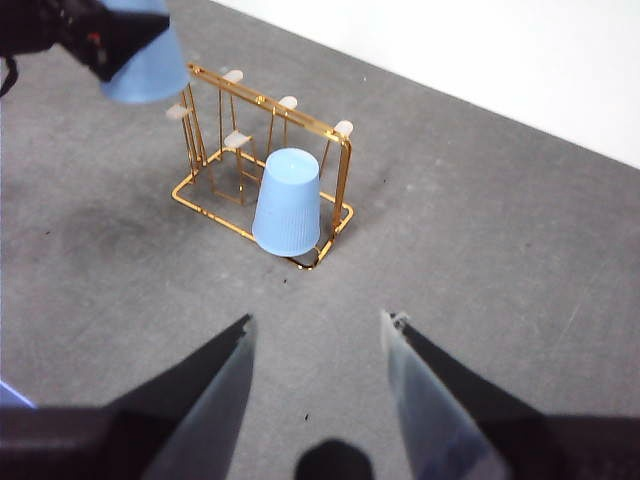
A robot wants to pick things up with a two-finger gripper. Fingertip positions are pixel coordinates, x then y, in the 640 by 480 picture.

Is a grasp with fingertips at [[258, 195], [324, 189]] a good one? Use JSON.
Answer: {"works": true}

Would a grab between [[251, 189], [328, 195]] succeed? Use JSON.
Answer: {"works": true}

